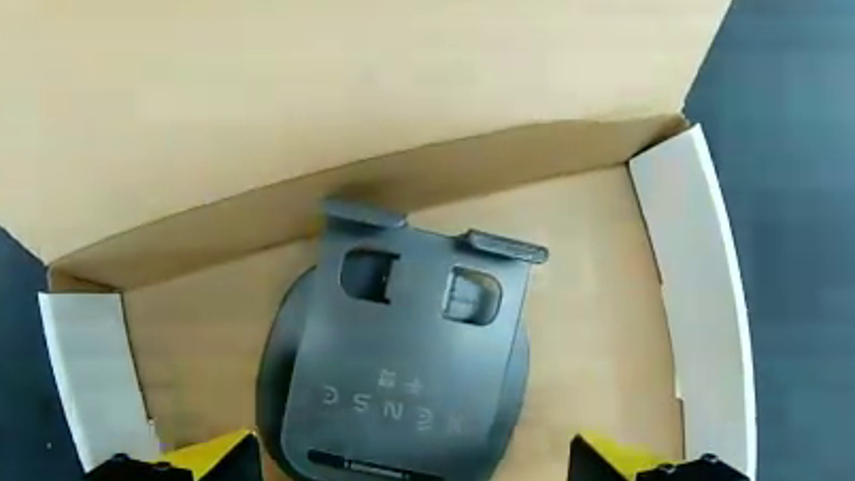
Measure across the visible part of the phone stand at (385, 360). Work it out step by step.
True size ~ 7.9 cm
Endpoints: (271, 335), (524, 392)
Size in pixels = sqrt((524 - 271)**2 + (392 - 335)**2) = 259 px
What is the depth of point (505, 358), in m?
0.117
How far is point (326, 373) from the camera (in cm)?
11.4
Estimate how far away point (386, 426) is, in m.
0.115
